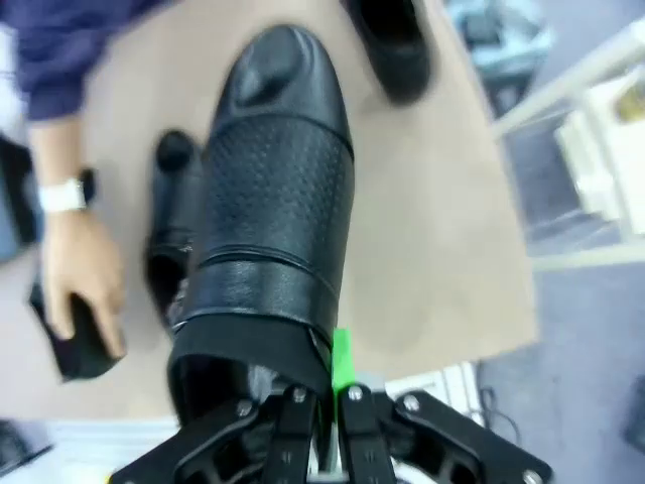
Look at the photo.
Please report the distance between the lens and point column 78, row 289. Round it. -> 32 cm
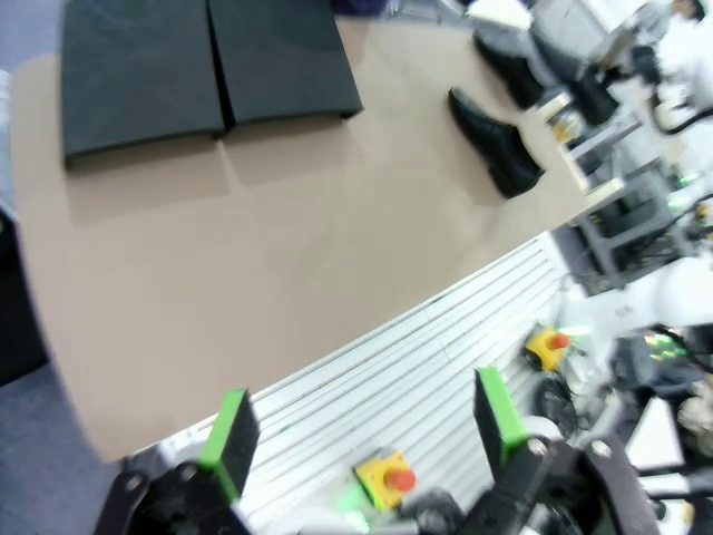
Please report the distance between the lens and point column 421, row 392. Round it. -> 72 cm
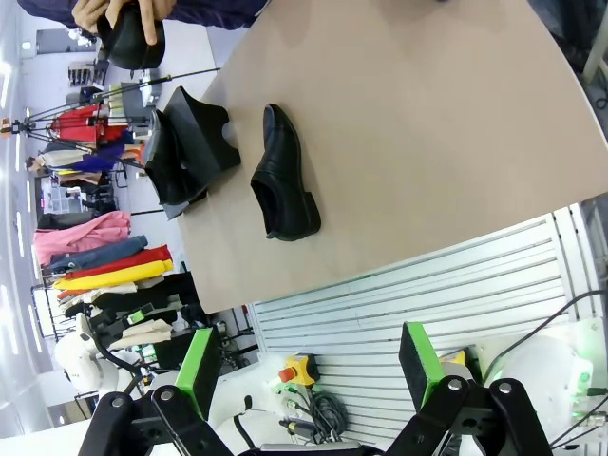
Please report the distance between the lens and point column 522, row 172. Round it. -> 35 cm
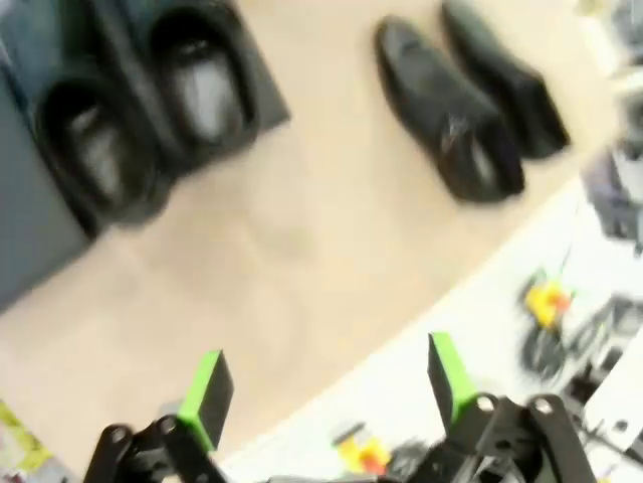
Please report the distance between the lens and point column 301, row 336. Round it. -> 43 cm
